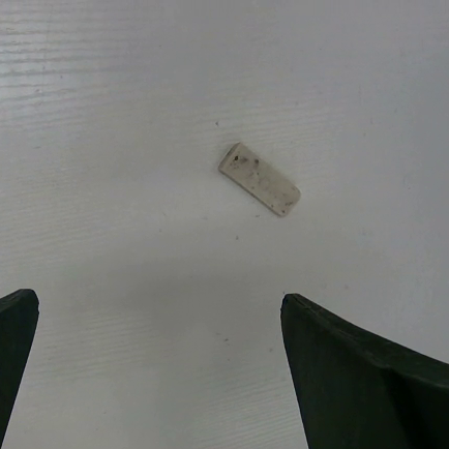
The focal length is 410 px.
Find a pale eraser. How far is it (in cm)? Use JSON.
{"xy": [259, 179], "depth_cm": 25.4}
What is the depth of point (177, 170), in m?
0.253
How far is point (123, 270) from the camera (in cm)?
26.1
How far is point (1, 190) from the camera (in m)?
0.237
